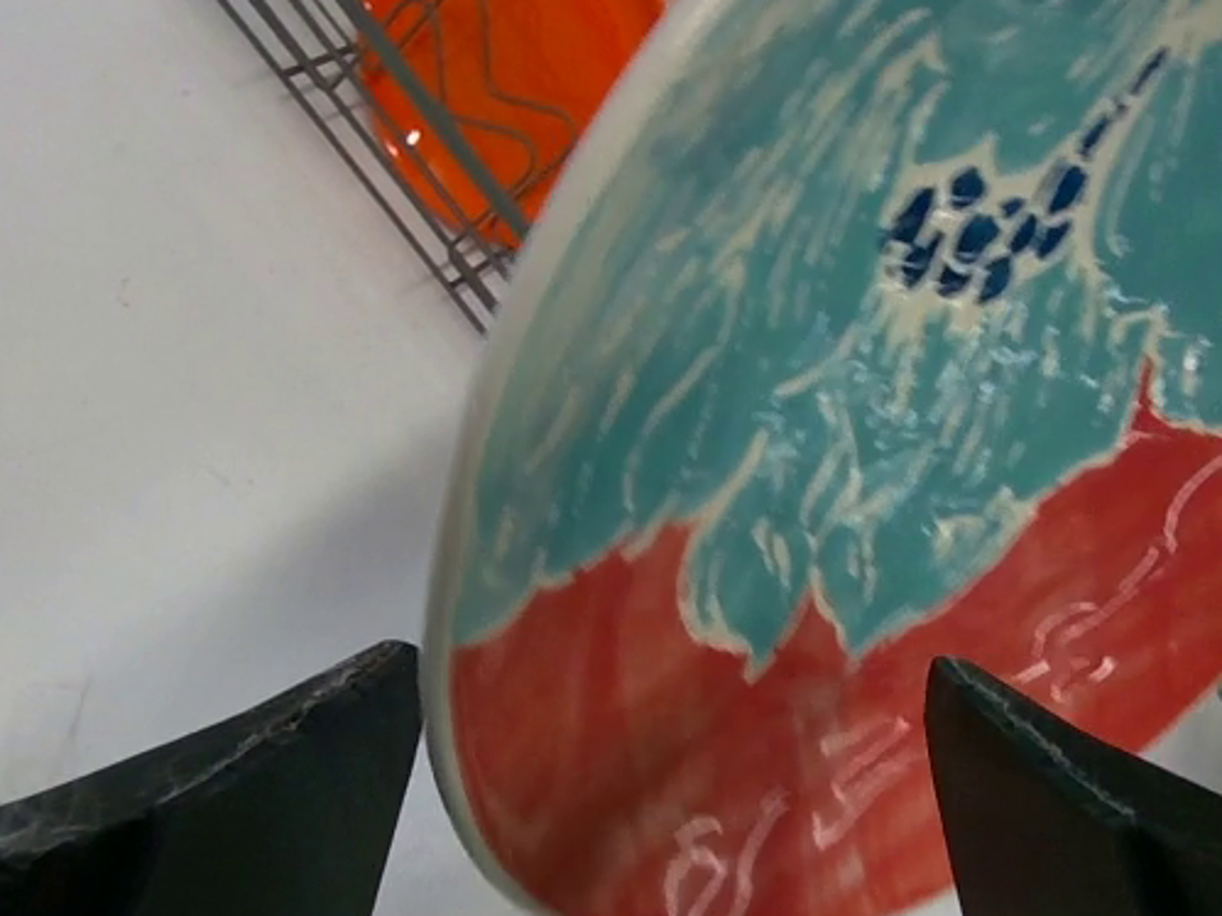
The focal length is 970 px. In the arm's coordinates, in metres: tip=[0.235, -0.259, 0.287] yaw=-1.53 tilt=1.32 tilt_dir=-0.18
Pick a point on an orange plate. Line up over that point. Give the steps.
Orange plate: at (520, 47)
Where the gripper would land: (217, 809)
Error right in the picture ≈ 0.043 m
Error up in the picture ≈ 0.313 m
Picture right, in the arm's axes = (cos(yaw), sin(yaw)) = (cos(-1.53), sin(-1.53)) = (0.041, -0.999)
Picture up, in the arm's axes = (-sin(yaw), cos(yaw)) = (0.999, 0.041)
Move = error right × picture right + error up × picture up = 0.043 × (0.041, -0.999) + 0.313 × (0.999, 0.041) = (0.314, -0.030) m
Target = tip + move = (0.235, -0.259) + (0.314, -0.030) = (0.549, -0.289) m
Distance to move = √(0.314² + (-0.030)²) = 0.315 m
Already lined up (within 0.02 m)? 0.315 ≥ 0.02, so no
